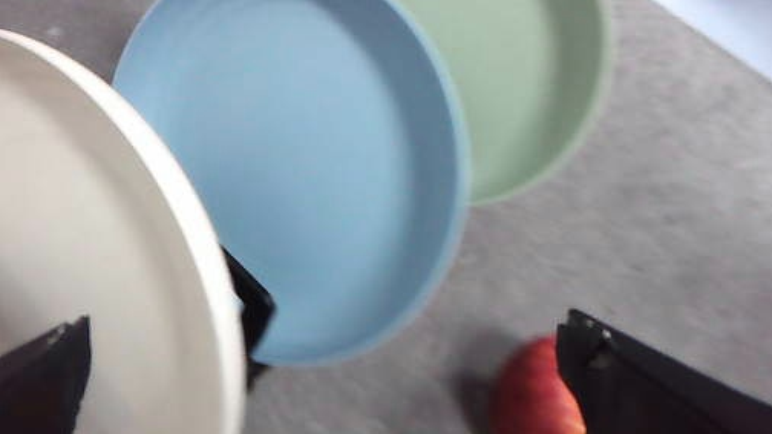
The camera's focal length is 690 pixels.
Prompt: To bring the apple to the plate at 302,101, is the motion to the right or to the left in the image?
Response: left

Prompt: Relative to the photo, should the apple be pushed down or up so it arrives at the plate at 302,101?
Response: up

